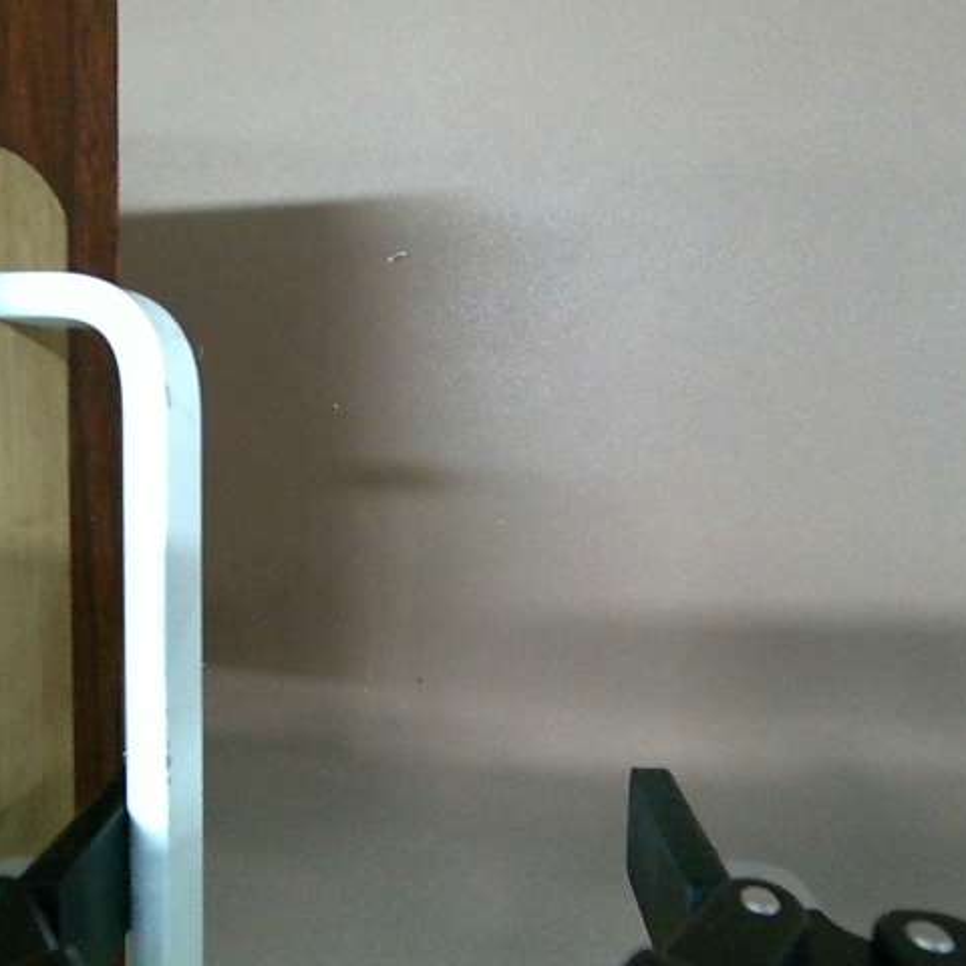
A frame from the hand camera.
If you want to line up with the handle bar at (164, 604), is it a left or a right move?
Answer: left
